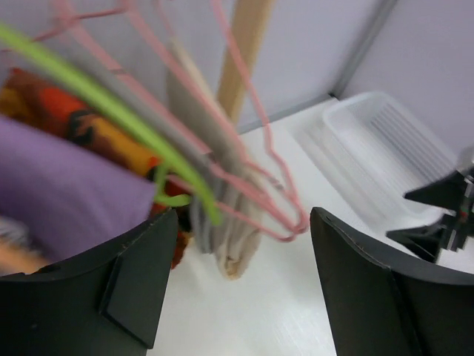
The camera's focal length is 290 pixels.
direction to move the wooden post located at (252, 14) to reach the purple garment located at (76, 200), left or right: left
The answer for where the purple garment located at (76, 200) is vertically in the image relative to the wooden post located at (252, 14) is down.
